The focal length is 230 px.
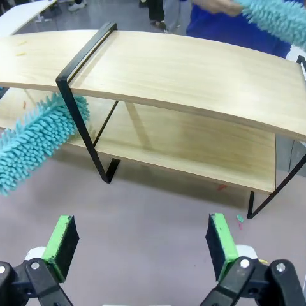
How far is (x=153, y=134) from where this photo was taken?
0.51 meters

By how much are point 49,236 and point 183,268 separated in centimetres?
35.7

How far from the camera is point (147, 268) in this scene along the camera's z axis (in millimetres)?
501

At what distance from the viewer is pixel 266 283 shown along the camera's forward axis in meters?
0.08

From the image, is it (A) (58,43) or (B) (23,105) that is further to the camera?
(B) (23,105)

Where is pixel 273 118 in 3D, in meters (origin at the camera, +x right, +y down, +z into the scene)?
(0.171, -0.049, 0.295)

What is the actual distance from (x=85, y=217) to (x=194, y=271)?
310 mm

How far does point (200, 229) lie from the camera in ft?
1.79

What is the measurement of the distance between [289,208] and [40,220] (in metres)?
0.70

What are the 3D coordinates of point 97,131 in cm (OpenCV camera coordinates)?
(-12.8, -5.2, 52.6)

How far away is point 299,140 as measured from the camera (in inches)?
11.36

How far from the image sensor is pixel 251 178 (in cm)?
44.0

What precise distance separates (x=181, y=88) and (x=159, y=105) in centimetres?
4.3

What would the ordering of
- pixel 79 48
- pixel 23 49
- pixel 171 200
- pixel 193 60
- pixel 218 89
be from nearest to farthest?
pixel 218 89 < pixel 193 60 < pixel 79 48 < pixel 23 49 < pixel 171 200

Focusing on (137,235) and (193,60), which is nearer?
(193,60)

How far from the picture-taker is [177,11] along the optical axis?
2248 mm

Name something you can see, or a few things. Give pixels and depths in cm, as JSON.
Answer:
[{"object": "shelves", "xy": [189, 70], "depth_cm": 35.2}]

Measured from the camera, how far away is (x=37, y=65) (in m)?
0.40
